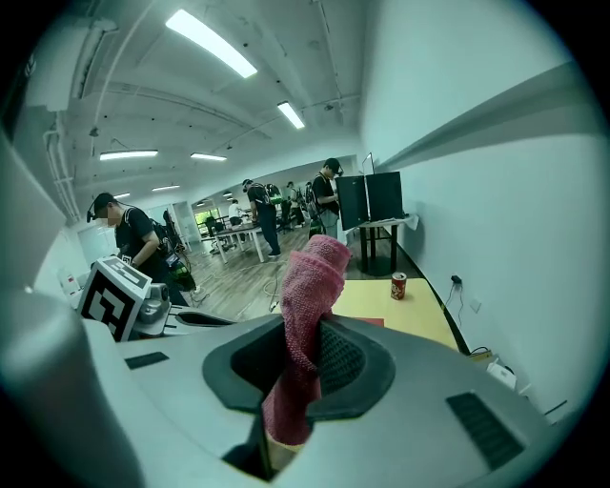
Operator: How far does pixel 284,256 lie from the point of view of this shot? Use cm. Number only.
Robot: 305.0
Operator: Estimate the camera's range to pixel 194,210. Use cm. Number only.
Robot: 487.6
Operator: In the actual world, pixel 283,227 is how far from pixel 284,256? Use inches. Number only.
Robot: 84.6
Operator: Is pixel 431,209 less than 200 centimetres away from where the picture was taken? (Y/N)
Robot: Y
